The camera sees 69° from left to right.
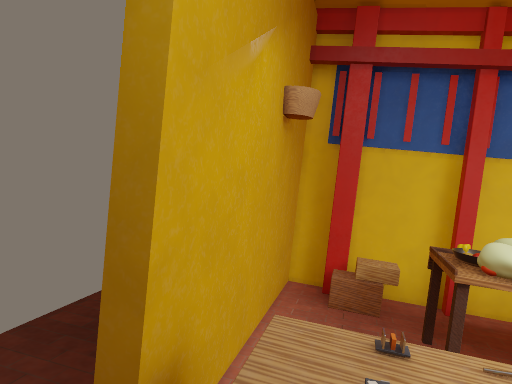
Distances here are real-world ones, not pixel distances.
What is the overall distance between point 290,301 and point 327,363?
3.004 metres

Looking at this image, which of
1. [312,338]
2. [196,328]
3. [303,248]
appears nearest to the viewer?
[312,338]

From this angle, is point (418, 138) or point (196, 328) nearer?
point (196, 328)

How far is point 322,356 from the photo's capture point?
1.278m

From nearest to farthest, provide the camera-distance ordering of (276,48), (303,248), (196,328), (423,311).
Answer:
(196,328) < (276,48) < (423,311) < (303,248)

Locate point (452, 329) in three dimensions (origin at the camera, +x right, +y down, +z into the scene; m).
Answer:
(1.383, 0.968, 2.619)

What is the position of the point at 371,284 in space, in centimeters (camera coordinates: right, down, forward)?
(123.0, 98.5, 396.4)

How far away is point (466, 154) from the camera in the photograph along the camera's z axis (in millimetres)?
4183

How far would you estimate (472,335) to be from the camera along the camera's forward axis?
3754 millimetres

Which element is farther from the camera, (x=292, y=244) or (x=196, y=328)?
(x=292, y=244)

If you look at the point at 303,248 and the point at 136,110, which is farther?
the point at 303,248

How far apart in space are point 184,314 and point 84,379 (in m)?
1.086

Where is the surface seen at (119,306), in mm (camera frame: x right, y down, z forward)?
(-536, 450, 1462)

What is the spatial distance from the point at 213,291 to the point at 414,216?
10.524 ft

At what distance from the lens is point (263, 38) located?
8.219 feet

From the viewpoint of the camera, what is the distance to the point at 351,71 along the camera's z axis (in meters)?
4.388

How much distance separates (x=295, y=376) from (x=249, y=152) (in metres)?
1.619

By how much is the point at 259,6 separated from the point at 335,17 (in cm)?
258.6

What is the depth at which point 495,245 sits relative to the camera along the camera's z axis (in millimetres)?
2665

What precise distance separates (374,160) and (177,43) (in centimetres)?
364.8

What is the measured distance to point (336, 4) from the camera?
14.570 ft

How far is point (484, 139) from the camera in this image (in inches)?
160.62

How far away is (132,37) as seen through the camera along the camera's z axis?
1408 mm
